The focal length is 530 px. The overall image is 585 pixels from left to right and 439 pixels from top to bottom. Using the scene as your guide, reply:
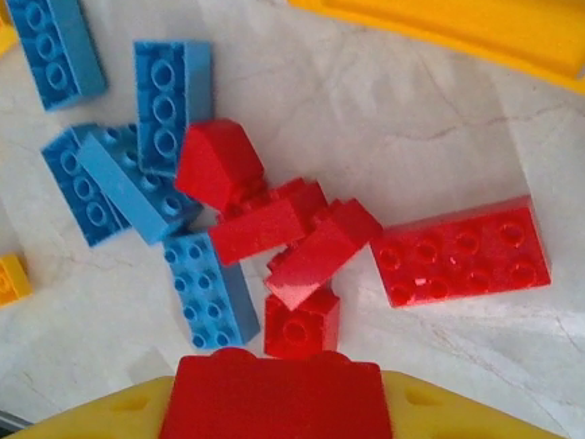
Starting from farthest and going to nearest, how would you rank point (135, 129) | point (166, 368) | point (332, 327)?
1. point (166, 368)
2. point (135, 129)
3. point (332, 327)

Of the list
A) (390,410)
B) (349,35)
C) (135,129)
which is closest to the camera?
(390,410)

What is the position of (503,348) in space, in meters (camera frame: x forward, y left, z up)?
(0.235, -0.091, -0.056)

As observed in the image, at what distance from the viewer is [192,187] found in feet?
0.800

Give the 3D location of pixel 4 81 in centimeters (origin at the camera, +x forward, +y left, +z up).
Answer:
(32.3, 18.2, 8.8)

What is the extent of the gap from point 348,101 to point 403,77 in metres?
0.026

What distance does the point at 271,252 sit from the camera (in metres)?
0.271

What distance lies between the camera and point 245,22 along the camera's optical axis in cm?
24.2

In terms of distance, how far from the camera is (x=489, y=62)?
0.672 ft

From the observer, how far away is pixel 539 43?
0.534 ft

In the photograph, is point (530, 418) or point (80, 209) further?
point (80, 209)

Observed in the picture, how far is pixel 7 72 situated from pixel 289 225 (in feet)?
0.728

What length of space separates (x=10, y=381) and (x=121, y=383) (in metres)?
0.129

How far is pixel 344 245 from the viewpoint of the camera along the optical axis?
0.219 m

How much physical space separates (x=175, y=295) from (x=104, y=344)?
8.1 cm

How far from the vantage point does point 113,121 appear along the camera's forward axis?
0.294 metres

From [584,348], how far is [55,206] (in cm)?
30.0

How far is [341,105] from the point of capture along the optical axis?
235 millimetres

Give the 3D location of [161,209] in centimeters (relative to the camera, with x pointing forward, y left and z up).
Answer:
(25.9, 6.5, 0.5)

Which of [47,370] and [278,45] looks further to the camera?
[47,370]

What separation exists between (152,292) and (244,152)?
119 mm

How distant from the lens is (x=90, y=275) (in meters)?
0.338

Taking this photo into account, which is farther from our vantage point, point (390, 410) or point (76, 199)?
point (76, 199)
